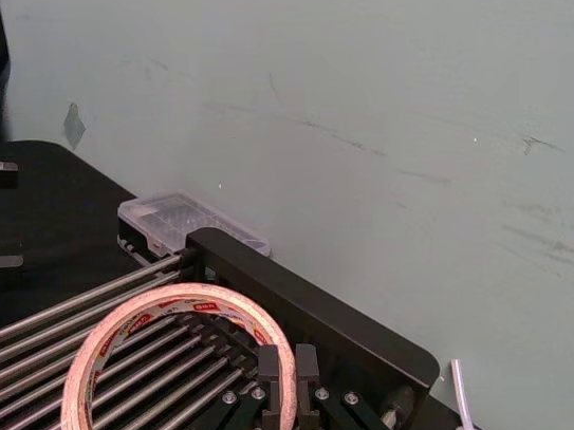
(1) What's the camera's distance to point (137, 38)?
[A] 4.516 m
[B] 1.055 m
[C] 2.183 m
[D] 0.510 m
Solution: D
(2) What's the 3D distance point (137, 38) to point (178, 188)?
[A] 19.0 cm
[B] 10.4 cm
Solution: A
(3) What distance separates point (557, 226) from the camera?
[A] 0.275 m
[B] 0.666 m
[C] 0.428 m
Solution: A
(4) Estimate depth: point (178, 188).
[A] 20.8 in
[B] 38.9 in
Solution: A
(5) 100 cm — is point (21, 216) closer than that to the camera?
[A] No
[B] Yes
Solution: B
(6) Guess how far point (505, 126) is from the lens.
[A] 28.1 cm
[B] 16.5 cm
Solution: A
